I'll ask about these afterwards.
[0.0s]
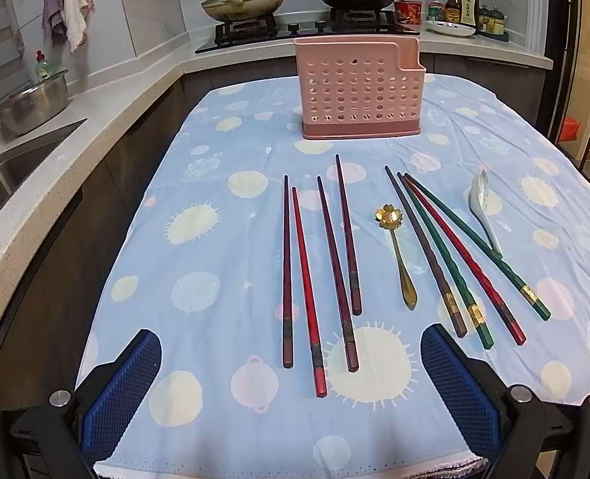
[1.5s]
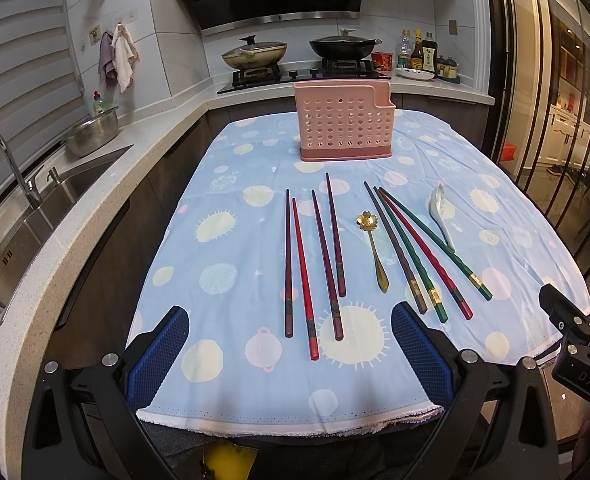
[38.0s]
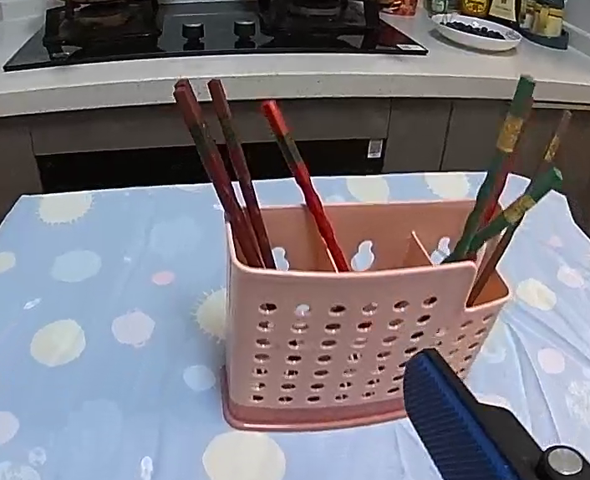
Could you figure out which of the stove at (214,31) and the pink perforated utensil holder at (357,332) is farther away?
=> stove
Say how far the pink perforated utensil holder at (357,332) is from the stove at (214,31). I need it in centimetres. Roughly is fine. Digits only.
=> 79
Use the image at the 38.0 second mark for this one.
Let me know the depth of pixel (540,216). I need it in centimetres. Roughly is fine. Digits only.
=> 60
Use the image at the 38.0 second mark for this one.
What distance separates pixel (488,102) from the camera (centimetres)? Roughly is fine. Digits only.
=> 87
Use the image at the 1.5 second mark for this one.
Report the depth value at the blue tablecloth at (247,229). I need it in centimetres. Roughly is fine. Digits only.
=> 34
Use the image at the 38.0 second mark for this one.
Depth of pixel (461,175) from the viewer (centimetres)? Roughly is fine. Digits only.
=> 64
